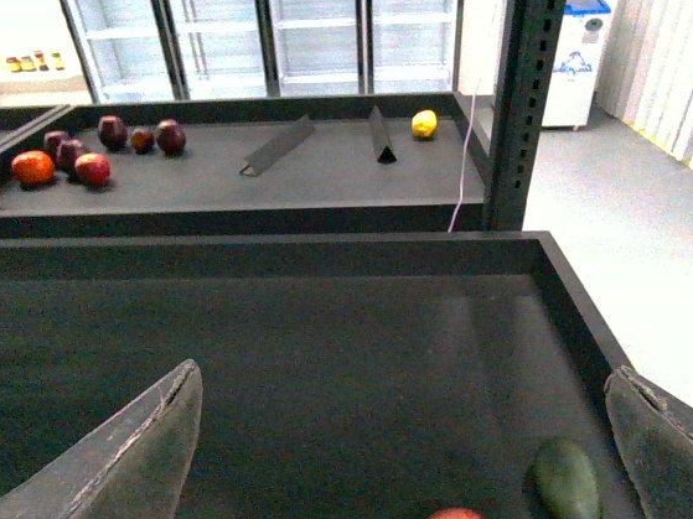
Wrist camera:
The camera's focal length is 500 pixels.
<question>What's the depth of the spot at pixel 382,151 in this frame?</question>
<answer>120.6 cm</answer>
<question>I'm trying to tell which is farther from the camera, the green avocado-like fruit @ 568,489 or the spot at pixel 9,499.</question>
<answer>The green avocado-like fruit @ 568,489</answer>
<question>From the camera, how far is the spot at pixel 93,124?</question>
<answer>155.1 cm</answer>
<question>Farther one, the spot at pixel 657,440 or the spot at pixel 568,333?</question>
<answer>The spot at pixel 568,333</answer>
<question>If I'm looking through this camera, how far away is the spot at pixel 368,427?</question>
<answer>56.7 cm</answer>
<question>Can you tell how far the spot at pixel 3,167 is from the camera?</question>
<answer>124.2 cm</answer>
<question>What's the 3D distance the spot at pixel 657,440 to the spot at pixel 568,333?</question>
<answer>62.4 cm</answer>
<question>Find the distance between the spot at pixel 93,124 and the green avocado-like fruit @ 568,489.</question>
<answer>161.2 cm</answer>
